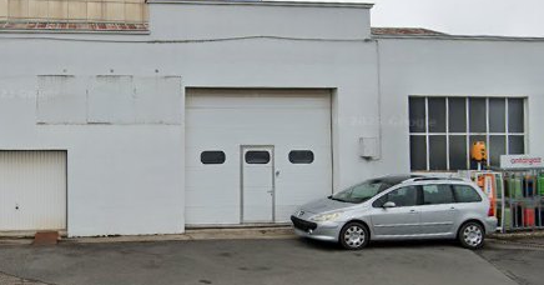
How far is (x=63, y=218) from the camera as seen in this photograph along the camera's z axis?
36.5 ft

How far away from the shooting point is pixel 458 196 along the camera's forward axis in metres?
12.0

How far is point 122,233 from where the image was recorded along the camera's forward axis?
37.3 feet

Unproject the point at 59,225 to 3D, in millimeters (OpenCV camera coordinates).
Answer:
(-4765, 1877, 11085)

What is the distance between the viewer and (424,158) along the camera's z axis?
47.4 ft

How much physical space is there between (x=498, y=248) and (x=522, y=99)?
4.85m

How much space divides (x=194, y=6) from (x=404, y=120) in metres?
5.84

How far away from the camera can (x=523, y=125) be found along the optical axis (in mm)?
15484

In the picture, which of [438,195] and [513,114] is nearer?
[438,195]

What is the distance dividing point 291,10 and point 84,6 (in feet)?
53.1

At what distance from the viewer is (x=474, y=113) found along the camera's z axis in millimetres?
14993

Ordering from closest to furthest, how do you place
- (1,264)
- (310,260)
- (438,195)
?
(1,264), (310,260), (438,195)

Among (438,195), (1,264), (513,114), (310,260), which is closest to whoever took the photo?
(1,264)

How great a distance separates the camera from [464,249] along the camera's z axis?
11731mm

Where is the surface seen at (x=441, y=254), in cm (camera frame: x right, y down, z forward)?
(295, 208, 1112)

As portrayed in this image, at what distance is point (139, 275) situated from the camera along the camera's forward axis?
27.6 ft

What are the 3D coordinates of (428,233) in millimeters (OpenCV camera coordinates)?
(2883, 1773, 11676)

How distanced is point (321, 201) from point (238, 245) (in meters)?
2.11

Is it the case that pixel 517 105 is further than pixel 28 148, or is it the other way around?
pixel 517 105

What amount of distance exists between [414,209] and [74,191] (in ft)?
22.9

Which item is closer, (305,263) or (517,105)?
(305,263)

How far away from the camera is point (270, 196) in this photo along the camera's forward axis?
1310cm

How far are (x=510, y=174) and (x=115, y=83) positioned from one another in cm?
916
